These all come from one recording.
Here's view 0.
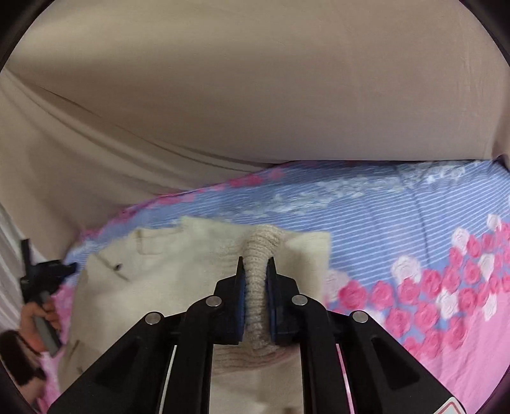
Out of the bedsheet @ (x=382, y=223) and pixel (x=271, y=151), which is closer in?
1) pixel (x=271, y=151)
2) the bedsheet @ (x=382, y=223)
2)
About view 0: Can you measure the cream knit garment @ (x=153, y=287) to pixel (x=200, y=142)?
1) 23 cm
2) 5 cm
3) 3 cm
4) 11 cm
1)
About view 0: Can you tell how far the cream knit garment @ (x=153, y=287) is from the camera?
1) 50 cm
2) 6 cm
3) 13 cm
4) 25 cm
4)
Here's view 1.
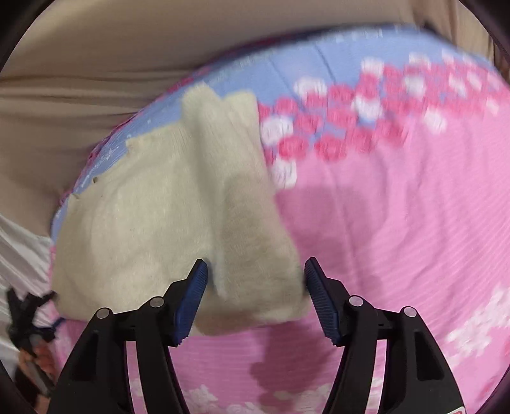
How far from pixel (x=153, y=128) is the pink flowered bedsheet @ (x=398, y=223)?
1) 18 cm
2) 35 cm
2)
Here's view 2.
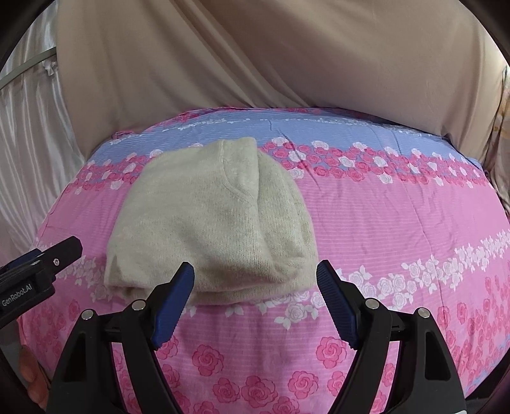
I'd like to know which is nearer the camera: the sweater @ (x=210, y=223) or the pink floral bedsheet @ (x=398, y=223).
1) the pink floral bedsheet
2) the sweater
2)
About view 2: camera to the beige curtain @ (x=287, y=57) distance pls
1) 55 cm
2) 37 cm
2)
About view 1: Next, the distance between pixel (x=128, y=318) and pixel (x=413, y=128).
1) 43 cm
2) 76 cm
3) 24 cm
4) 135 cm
3)
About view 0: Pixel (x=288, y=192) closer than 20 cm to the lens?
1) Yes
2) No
2)
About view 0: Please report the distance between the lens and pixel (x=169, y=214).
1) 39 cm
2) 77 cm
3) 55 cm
1)
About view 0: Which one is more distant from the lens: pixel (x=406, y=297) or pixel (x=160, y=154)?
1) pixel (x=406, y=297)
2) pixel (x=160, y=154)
2)
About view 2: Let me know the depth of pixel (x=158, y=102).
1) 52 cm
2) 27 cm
1)
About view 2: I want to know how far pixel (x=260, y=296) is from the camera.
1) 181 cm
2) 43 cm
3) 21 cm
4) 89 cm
3)
